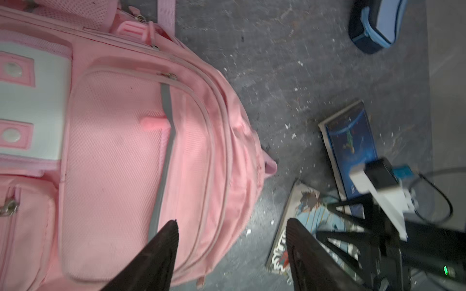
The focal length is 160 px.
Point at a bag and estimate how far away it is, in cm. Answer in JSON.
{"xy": [376, 18], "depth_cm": 34.4}
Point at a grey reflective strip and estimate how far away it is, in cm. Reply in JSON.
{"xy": [165, 94], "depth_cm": 18.7}
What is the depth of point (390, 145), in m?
0.432
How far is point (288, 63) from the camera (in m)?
0.330
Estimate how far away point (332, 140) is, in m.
0.339
